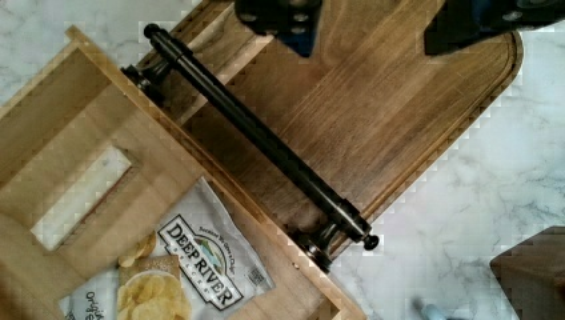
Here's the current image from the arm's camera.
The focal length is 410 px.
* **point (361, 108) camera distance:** 454 mm
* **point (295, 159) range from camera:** 381 mm
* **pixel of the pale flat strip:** (80, 194)
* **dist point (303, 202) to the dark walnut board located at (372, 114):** 123 mm
